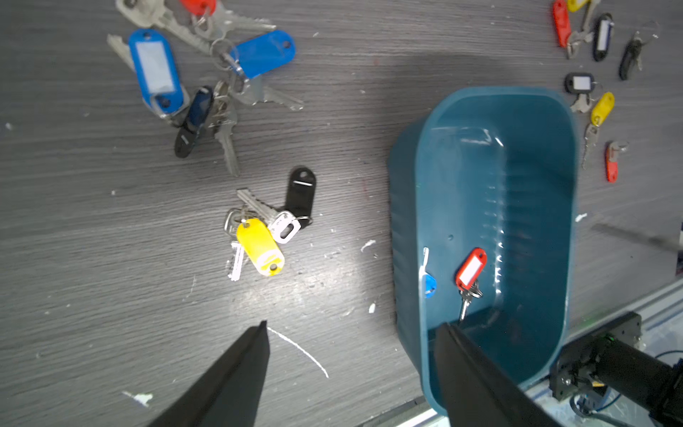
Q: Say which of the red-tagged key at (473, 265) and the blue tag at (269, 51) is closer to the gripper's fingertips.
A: The blue tag
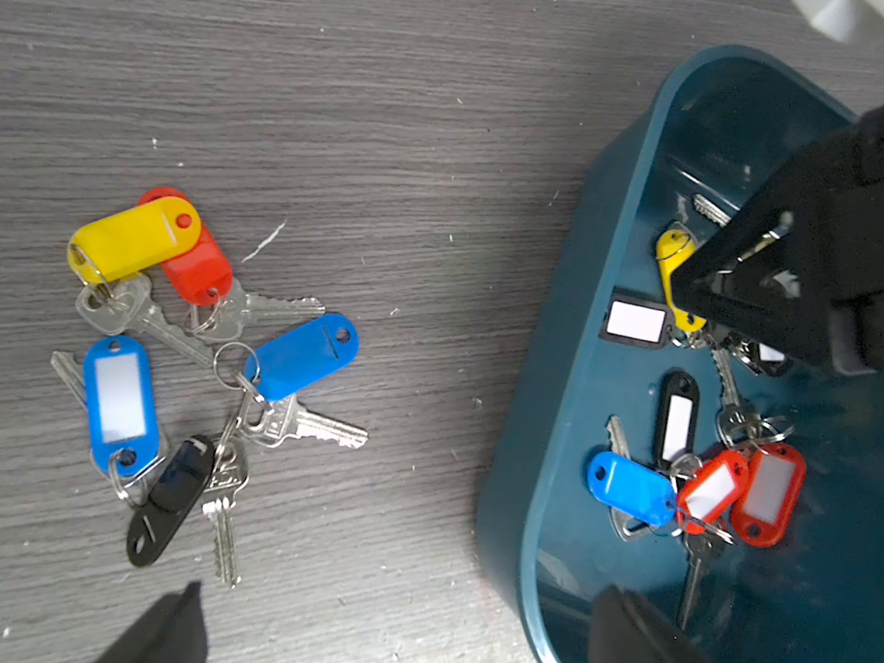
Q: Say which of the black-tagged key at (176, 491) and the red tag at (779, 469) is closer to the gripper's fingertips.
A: The black-tagged key
